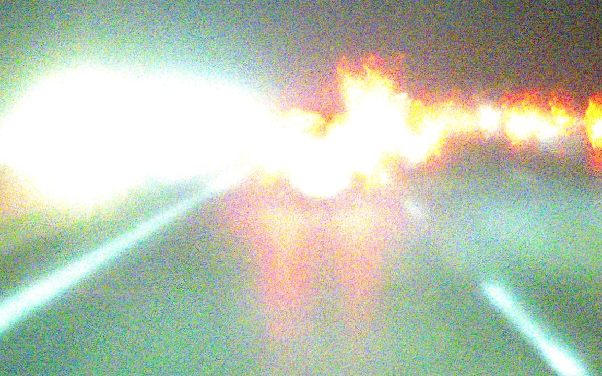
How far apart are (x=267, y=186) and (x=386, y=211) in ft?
6.44

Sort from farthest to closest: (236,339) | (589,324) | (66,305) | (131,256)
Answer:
(131,256)
(66,305)
(589,324)
(236,339)

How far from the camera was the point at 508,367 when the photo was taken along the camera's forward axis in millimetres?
11206

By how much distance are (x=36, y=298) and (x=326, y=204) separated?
13700 mm

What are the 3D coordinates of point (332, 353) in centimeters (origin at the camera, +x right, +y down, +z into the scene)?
(21, 109, 1185)

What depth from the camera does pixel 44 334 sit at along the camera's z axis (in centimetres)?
1279

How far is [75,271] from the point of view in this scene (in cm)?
1759

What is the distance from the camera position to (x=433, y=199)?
1132 inches

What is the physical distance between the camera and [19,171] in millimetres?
21842

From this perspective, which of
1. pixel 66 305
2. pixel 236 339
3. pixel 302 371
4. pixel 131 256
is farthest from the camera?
pixel 131 256

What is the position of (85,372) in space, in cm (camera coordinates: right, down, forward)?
(-131, 111, 1094)

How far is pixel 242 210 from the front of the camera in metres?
28.8

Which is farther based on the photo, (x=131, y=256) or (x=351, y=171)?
(x=351, y=171)

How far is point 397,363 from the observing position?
1156 cm

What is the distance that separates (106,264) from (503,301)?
195 inches

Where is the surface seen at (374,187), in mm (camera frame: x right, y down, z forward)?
(1181, -7, 28729)

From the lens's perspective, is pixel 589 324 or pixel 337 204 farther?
pixel 337 204

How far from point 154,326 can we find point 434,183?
1577 cm

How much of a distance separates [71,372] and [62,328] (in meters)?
2.06

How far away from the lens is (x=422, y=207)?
94.6 feet

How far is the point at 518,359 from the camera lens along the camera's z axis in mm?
11735

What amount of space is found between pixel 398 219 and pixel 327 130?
6.07ft

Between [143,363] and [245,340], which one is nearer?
[143,363]
